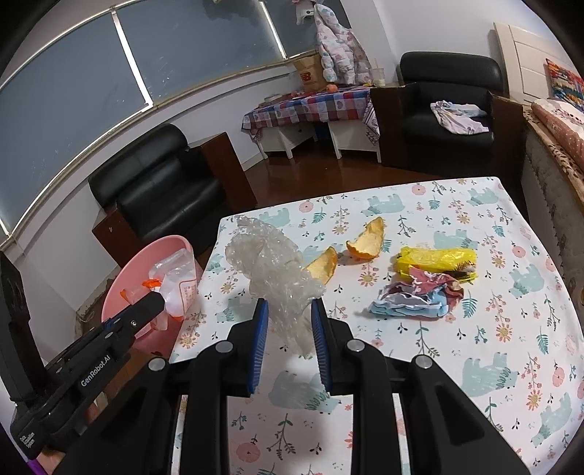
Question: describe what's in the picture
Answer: A black two-fingered gripper is over a floral-covered table with a clear plastic bag at its fingertips, a yellow packet, crumpled material and curved yellowish pieces, with a pink tub and black armchairs around it.

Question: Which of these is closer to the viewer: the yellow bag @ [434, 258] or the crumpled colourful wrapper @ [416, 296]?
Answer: The crumpled colourful wrapper

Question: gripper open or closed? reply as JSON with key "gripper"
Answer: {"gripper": "open"}

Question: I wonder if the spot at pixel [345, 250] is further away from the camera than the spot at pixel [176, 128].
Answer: No

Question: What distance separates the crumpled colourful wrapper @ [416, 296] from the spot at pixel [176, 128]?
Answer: 180.8 centimeters

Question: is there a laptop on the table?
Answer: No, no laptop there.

